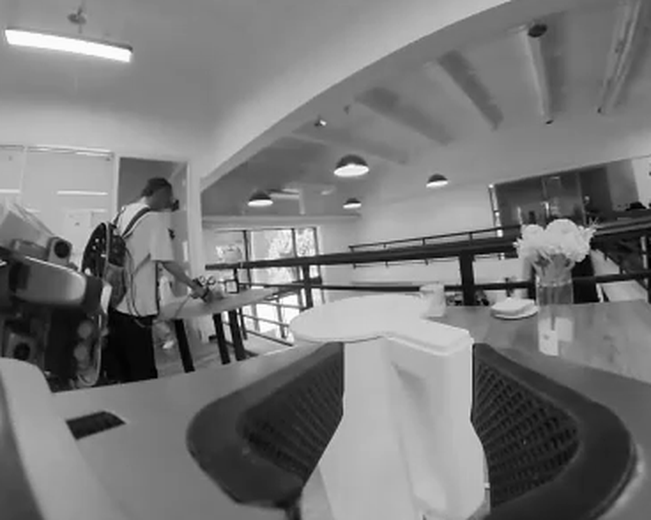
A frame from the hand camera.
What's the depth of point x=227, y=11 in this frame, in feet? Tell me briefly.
Looking through the camera, point x=227, y=11 is about 7.4 feet away.
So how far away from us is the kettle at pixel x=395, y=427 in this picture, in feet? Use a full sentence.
From the lens, the kettle at pixel x=395, y=427 is about 0.7 feet away.
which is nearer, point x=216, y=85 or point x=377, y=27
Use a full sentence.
Measured from the camera, the closer of point x=216, y=85 and point x=377, y=27 is point x=377, y=27.
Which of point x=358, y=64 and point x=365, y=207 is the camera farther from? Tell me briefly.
For point x=358, y=64 versus point x=365, y=207, the deeper object is point x=365, y=207.
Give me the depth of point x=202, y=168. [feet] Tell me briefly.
The image puts point x=202, y=168 at a depth of 11.6 feet.
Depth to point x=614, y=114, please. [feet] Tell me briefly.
Along the camera's viewing axis, point x=614, y=114 is 9.8 feet out.
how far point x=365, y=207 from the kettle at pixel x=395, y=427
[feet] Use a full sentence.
The distance from point x=365, y=207 to the kettle at pixel x=395, y=427 is 27.2 feet.
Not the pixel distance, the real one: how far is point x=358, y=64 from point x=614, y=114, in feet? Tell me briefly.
Between point x=358, y=64 and point x=614, y=114, the distance is 20.8 feet.
